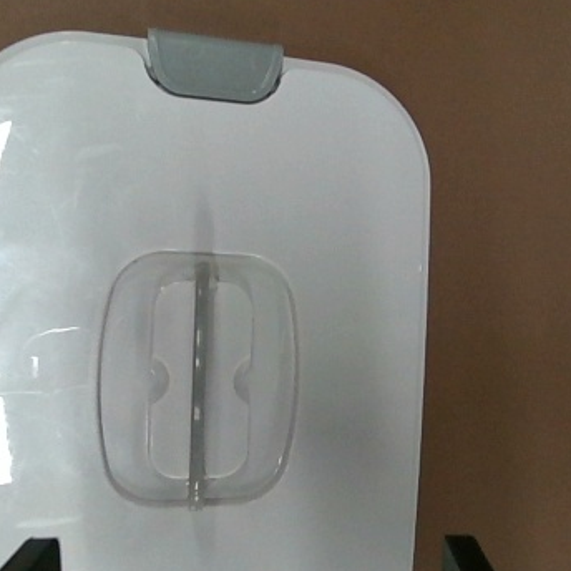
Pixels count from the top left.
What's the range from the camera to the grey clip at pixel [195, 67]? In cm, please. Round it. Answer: 30 cm
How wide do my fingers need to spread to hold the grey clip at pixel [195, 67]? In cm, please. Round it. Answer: 3 cm
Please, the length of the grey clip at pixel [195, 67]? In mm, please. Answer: 62 mm
